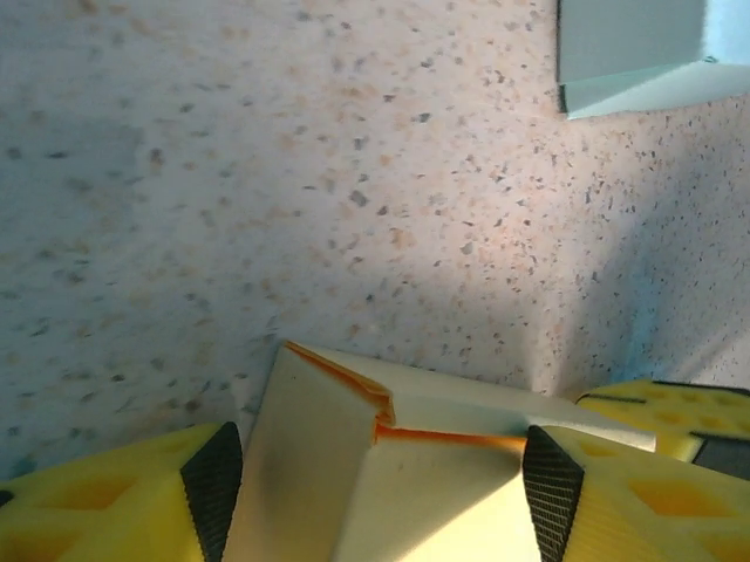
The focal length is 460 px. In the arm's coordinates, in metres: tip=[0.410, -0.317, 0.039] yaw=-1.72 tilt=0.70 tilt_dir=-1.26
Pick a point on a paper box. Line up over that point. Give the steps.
Paper box: at (634, 55)
Going straight down, the gripper lands at: (381, 447)
Gap right in the picture ≈ 0.083 m
Gap up in the picture ≈ 0.087 m
Picture right, in the arm's axes = (cos(yaw), sin(yaw)) = (cos(-1.72), sin(-1.72)) = (-0.149, -0.989)
Picture up, in the arm's axes = (-sin(yaw), cos(yaw)) = (0.989, -0.149)
Move = gap right × picture right + gap up × picture up = 0.083 × (-0.149, -0.989) + 0.087 × (0.989, -0.149) = (0.074, -0.095) m
Target = tip + move = (0.410, -0.317) + (0.074, -0.095) = (0.484, -0.412) m
Distance to move = √(0.074² + (-0.095)²) = 0.120 m
Lined up before the move (within 0.02 m)? 0.120 ≥ 0.02, so no
